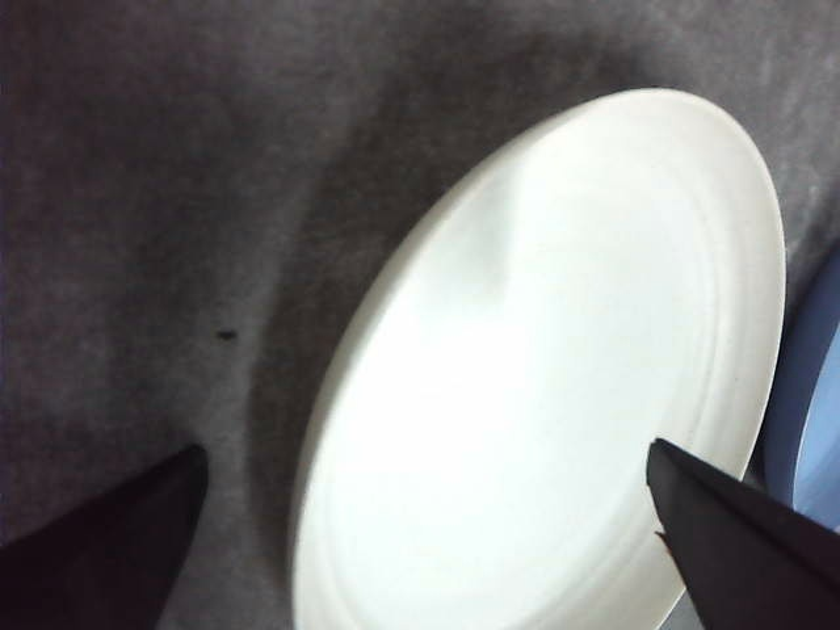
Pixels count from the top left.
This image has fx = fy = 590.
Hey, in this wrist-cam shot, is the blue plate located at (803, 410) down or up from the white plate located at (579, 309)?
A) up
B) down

B

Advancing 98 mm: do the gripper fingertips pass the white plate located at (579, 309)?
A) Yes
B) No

A

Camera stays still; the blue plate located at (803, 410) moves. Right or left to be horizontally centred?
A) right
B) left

B

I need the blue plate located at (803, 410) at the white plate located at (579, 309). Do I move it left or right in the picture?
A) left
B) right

A

